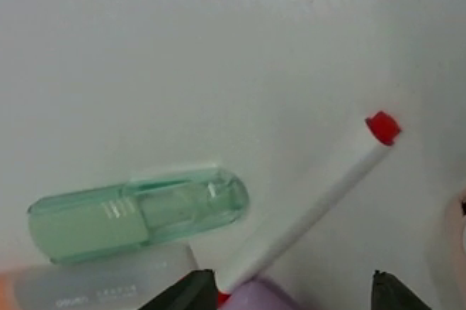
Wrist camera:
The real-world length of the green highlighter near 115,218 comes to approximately 3.5 inches.
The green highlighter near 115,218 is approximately 1.0 inches in width.
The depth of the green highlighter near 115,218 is 8.2 inches.
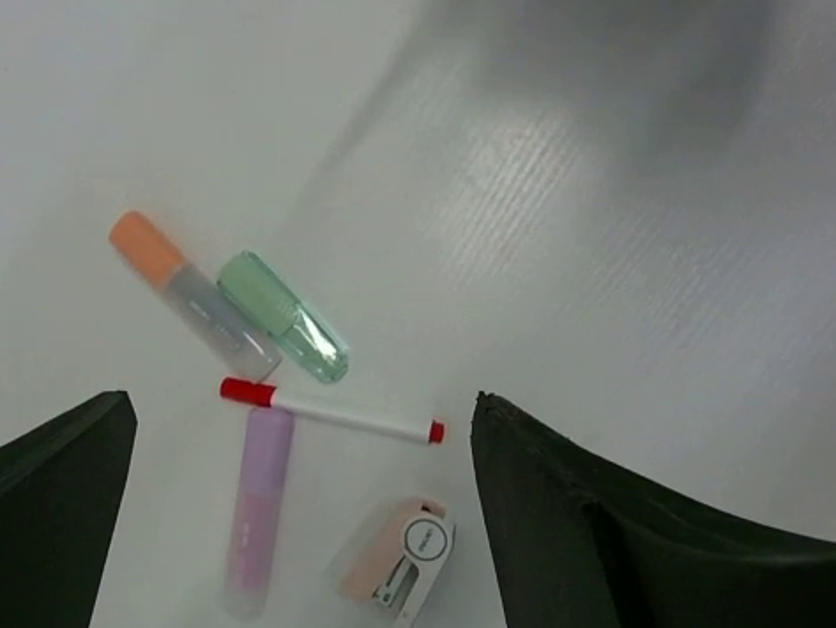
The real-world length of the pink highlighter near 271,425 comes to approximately 4.7 inches.
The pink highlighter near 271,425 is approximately 0.9 inches in width.
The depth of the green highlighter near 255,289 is 14.5 inches.
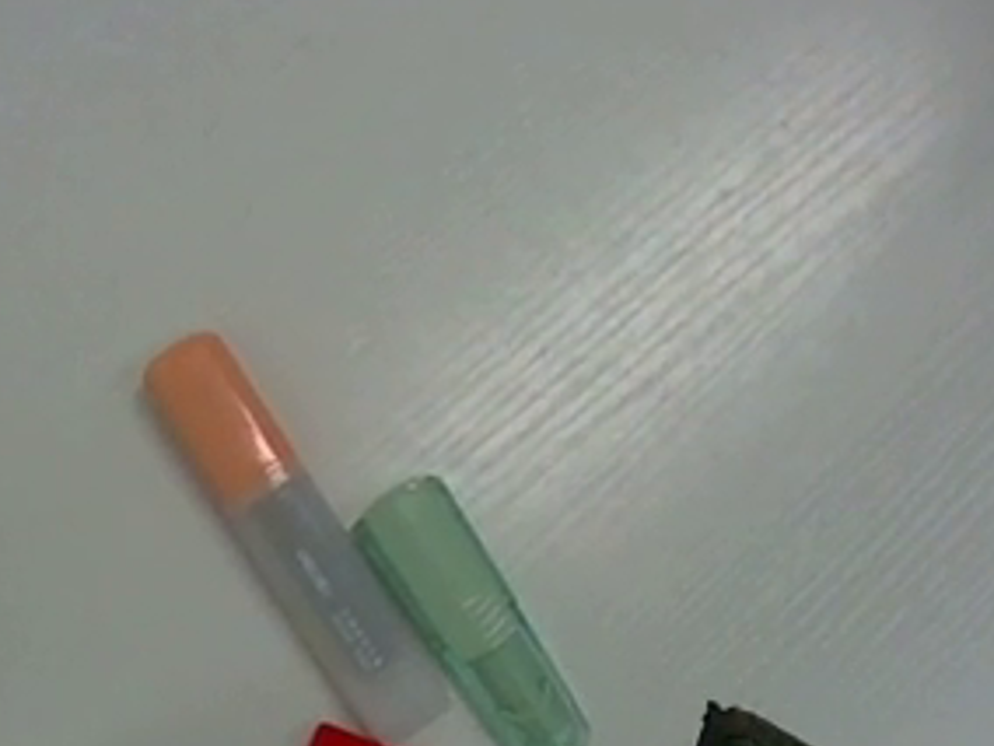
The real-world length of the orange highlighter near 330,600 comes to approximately 4.7 inches.
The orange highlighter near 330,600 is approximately 0.9 inches in width.
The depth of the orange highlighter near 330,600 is 14.0 inches.
